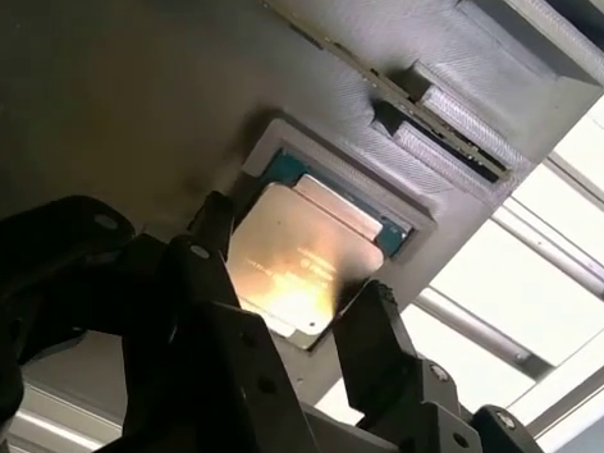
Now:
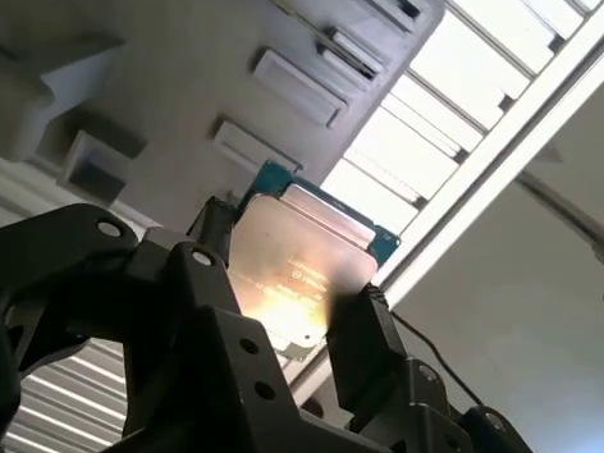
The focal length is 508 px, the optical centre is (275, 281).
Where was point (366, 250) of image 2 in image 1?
moved
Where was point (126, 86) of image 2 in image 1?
[2, 184]
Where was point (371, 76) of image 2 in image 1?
[495, 173]
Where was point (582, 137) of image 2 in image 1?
out of view
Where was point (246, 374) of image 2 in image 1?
on the gripper
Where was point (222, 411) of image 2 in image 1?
on the gripper
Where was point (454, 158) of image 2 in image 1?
out of view
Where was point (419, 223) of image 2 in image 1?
[537, 394]
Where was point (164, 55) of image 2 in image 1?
[69, 127]
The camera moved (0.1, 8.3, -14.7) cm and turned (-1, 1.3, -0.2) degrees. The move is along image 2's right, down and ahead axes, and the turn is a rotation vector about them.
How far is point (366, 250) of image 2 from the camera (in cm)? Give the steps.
Same point in image 1: it moved, so can't triangulate
Depth ≈ 14.1 cm
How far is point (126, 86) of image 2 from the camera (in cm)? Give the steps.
Same point in image 1: (2, 184)
Lens distortion: small
Without the rotation = (2, 184) rotated by (1, -1.3, 0.2) degrees = (-14, 173)
Parallax in x = -14 - 126 = -140 px
Pixels from centre = -14 - 275 = -289 px
Depth = (focal length × move right - pixels from centre × move ahead) / parallax = (508 × 0.1 - (-289) × (-14.7)) / (-140) = (50.8 - 4248.3) / (-140) = -4197.5 / (-140) = 30.0 cm
